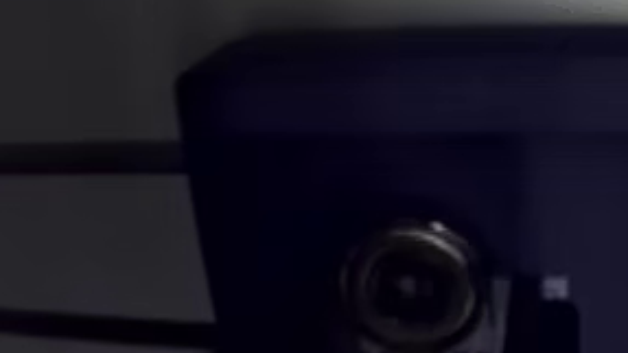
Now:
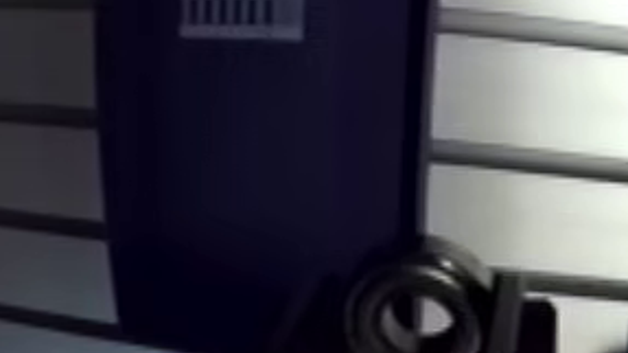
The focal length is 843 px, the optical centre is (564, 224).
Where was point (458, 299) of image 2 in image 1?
moved
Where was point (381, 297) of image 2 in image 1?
moved
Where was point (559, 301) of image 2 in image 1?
out of view
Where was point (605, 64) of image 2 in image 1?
out of view
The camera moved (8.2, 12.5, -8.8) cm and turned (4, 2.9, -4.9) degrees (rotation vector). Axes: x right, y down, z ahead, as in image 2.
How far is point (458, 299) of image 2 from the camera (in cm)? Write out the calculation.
Same point in image 1: it moved, so can't triangulate
Depth: about 17.3 cm
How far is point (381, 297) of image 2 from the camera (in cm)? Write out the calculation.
Same point in image 1: it moved, so can't triangulate
Depth: about 17.2 cm
